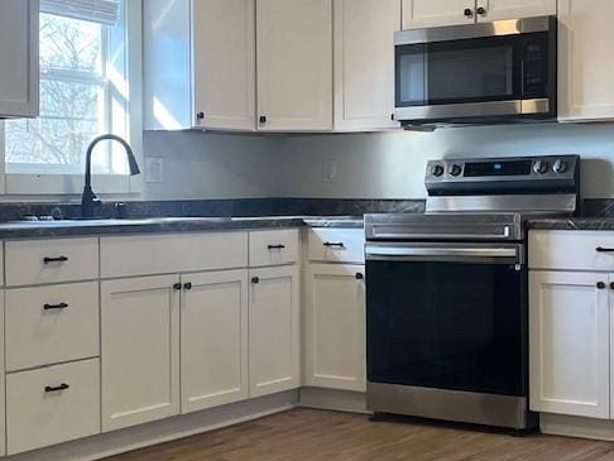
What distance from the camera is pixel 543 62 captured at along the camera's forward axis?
4.41 metres

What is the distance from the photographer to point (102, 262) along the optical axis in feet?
12.5

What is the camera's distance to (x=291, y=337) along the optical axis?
4673mm

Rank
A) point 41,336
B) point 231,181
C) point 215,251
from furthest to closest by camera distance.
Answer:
point 231,181 > point 215,251 > point 41,336

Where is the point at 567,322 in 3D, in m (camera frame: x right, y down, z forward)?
(1.00, 0.35, 4.18)

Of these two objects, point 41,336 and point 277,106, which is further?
point 277,106

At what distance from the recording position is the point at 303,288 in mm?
4730

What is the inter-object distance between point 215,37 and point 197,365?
4.90ft

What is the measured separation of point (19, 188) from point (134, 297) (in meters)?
0.72

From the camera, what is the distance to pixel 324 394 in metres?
4.78

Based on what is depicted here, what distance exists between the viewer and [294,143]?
18.1 feet

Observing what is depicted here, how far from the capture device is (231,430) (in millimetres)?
4354

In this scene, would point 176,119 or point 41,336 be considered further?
point 176,119

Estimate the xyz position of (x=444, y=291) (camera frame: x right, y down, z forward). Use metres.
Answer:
(0.55, 0.24, 4.37)

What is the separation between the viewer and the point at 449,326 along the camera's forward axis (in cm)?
435

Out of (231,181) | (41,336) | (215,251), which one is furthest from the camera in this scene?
(231,181)

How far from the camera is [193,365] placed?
418 centimetres

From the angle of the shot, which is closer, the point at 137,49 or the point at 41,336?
the point at 41,336

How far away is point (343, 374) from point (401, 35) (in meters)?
1.51

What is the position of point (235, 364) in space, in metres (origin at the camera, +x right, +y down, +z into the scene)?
(-0.29, 0.55, 4.39)

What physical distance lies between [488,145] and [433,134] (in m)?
0.28

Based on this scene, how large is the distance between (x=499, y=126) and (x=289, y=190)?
47.1 inches

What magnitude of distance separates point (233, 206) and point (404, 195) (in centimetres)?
85
